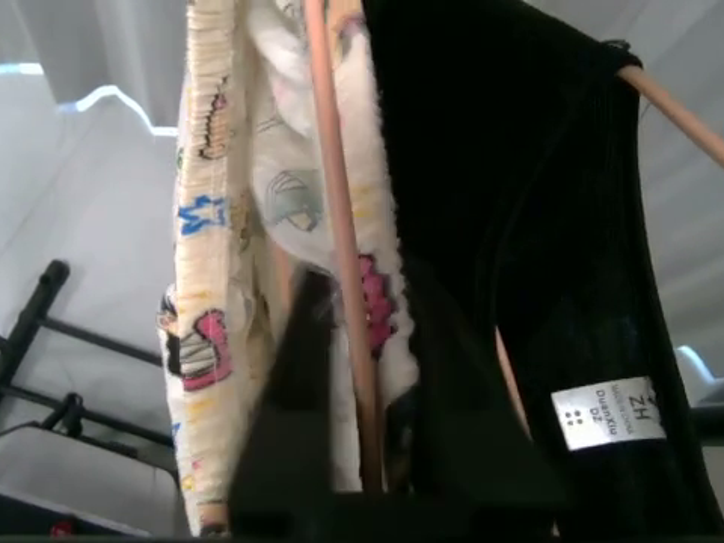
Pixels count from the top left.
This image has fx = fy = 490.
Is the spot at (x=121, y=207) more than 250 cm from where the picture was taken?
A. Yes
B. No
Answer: B.
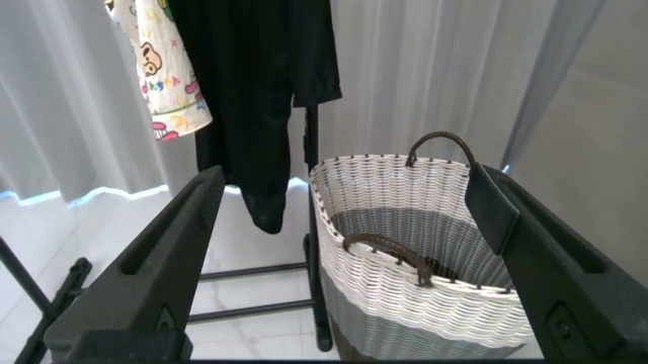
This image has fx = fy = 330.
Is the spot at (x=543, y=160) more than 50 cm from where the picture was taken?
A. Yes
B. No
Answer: A.
